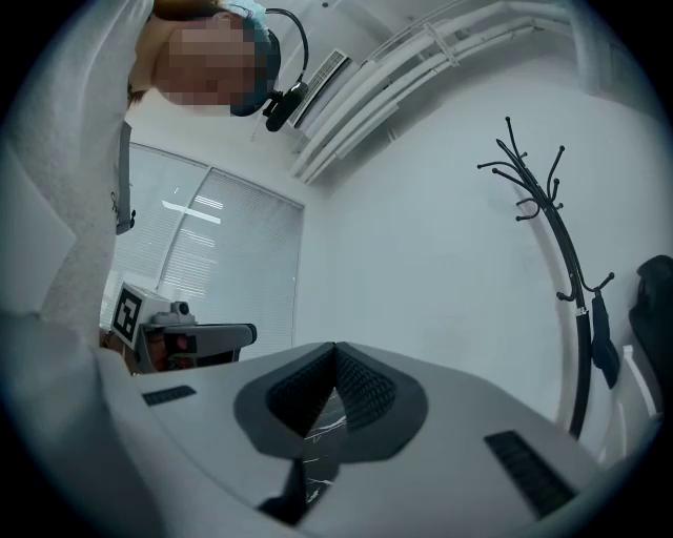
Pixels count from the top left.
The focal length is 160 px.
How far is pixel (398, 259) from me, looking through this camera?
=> 1.010 m.
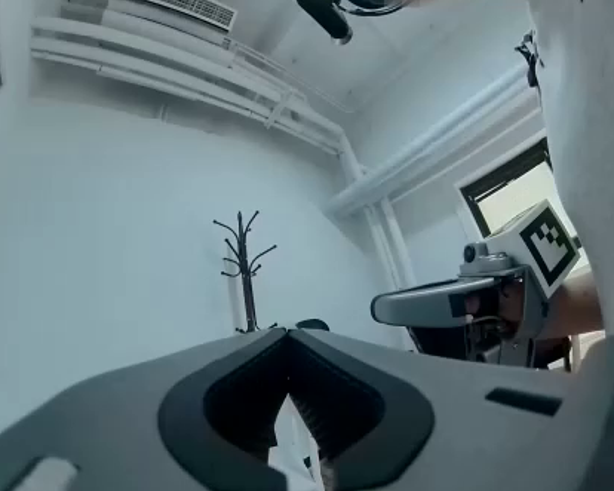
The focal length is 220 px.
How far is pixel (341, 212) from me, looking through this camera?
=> 2.295 m.
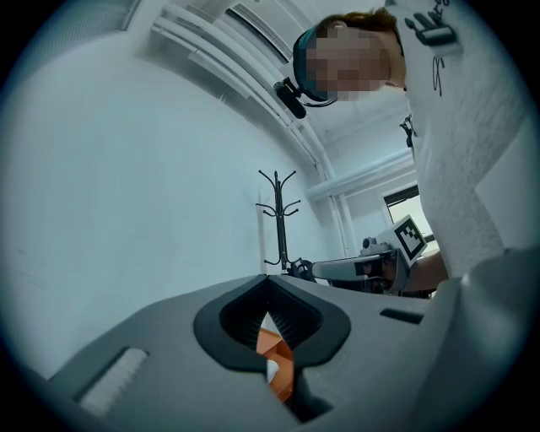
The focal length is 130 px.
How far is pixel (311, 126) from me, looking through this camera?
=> 1.883 m.
